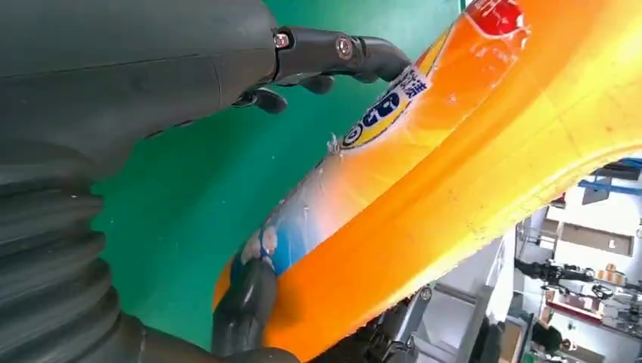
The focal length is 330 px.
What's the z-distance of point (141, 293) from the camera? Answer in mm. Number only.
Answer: 264
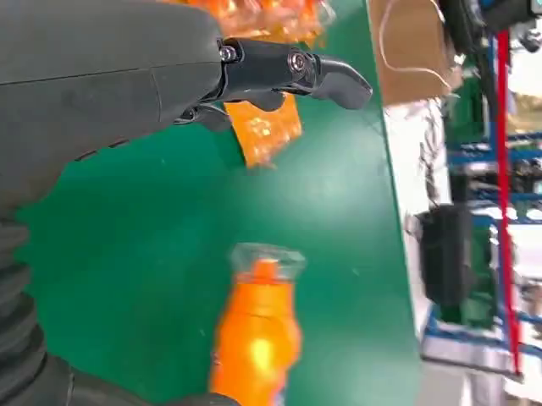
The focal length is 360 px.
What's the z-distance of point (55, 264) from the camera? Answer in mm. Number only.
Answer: 248
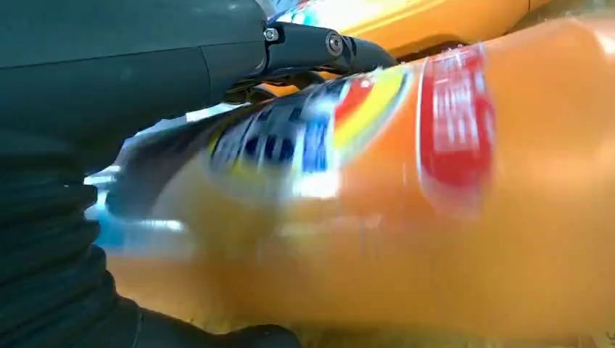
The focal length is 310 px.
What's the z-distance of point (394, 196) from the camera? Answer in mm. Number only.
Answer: 76
